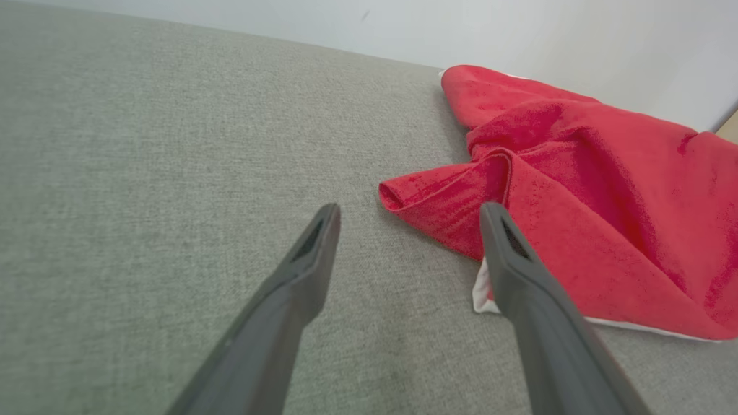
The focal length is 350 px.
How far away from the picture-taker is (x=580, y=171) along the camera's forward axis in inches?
7.41

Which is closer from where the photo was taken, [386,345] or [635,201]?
[386,345]

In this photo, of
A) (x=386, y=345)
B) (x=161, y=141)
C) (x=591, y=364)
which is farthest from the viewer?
(x=161, y=141)

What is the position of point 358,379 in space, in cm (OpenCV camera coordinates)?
(-0.3, 5.9, 11.9)

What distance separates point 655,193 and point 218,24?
1.624ft

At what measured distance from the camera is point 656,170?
19.0cm

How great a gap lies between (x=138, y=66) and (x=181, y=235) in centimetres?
13.3

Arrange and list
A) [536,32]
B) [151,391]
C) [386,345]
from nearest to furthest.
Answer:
[151,391], [386,345], [536,32]

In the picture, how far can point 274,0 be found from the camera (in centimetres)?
45.1

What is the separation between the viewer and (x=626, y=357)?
0.526ft

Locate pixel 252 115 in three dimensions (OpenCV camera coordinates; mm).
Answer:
(-65, -52, 203)

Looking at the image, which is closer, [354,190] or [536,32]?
[354,190]

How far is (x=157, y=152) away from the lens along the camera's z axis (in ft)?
0.528

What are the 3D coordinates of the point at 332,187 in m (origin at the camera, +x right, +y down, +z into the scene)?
(-0.018, -0.010, 0.178)

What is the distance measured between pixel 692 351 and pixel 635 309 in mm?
65

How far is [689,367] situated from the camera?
0.554ft

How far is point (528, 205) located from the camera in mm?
160

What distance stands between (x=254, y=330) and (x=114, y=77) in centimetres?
19.1

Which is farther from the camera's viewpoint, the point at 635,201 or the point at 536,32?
the point at 536,32

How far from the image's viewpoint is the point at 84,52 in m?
0.204

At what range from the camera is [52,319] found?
0.345 ft

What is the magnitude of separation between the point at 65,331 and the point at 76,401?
0.021m

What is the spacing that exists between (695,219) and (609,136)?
0.089 meters
